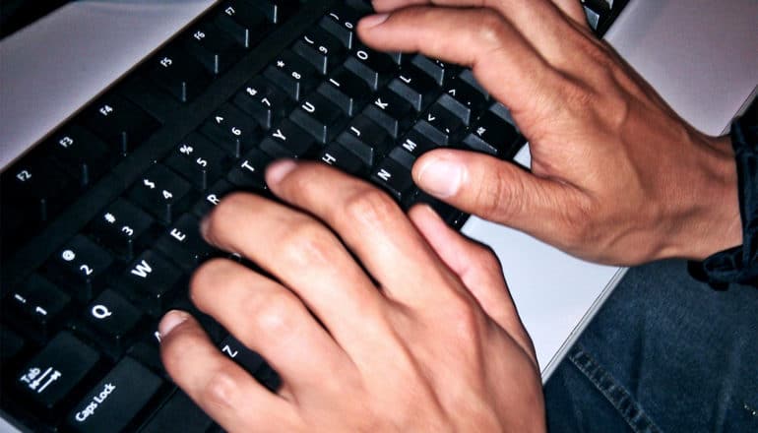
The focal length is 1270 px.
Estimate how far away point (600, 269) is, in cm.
44.6
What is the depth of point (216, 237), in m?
0.386
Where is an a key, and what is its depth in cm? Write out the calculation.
Pixel: (56, 370)
Edge pixels: (29, 396), (86, 344)
Span in the image = sqrt((86 - 29)^2 + (396 - 344)^2) = 77 px
Physical span ≈ 2.2 cm
Distance = focal length * physical span / span in the image = 1270 * 2.2 / 77 = 36.3 cm
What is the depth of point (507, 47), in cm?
43.8
